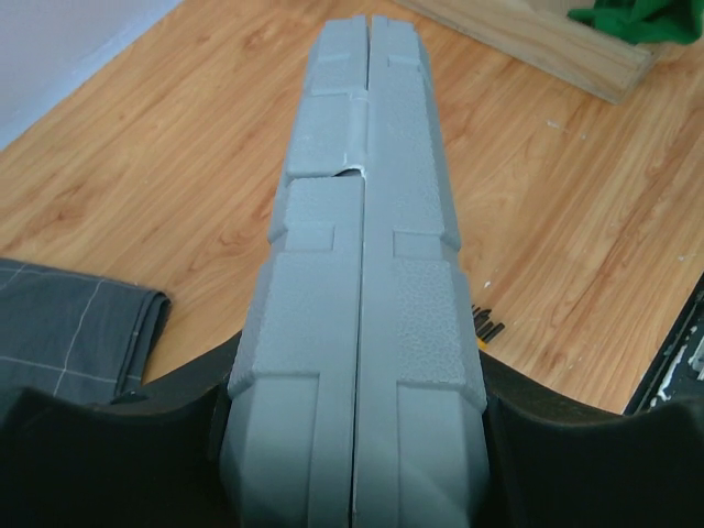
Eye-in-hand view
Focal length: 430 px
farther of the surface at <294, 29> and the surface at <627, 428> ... the surface at <294, 29>
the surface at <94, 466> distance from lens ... 6.3 centimetres
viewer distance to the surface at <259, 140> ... 47.7 centimetres
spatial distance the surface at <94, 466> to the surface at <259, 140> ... 45.4 centimetres
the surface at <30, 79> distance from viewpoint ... 52.7 centimetres
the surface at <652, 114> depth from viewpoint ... 42.4 centimetres
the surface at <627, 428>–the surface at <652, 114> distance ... 47.6 centimetres
